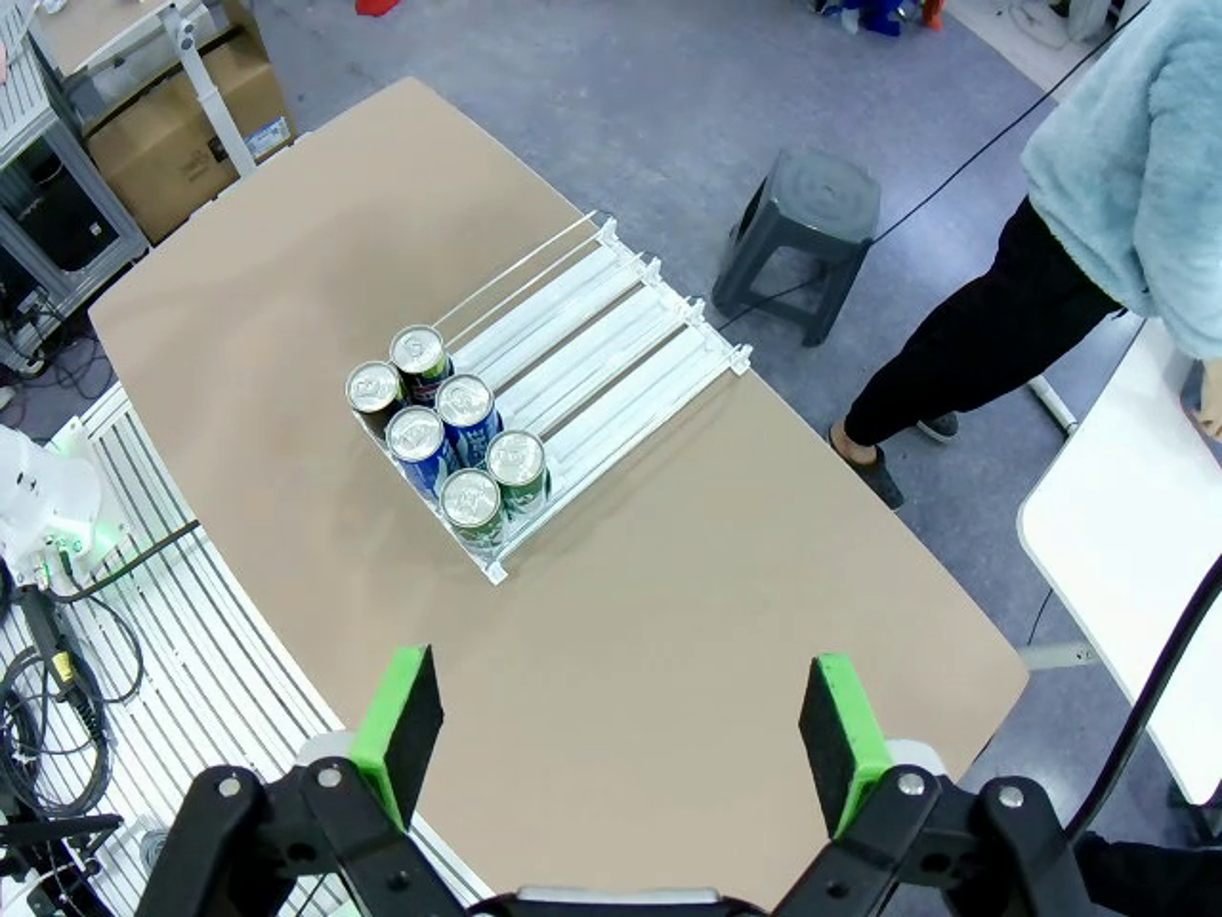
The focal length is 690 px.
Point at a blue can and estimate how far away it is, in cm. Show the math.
Location: (464, 400)
Opposite edges: (447, 429), (496, 407)
Span in pixels = √((496 − 447)² + (429 − 407)²) = 54 px
Actual span ≈ 4.7 cm
Depth = focal length × actual span ÷ span in pixels = 690 × 4.7 ÷ 54 = 60.1 cm
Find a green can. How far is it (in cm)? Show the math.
Location: (516, 449)
Opposite edges: (493, 478), (547, 466)
Span in pixels = √((547 − 493)² + (478 − 466)²) = 55 px
Actual span ≈ 4.7 cm
Depth = focal length × actual span ÷ span in pixels = 690 × 4.7 ÷ 55 = 59.0 cm
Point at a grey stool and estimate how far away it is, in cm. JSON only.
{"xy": [816, 201], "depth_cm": 143.6}
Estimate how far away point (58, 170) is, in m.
1.314
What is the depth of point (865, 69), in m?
2.155
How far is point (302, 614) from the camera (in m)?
0.671
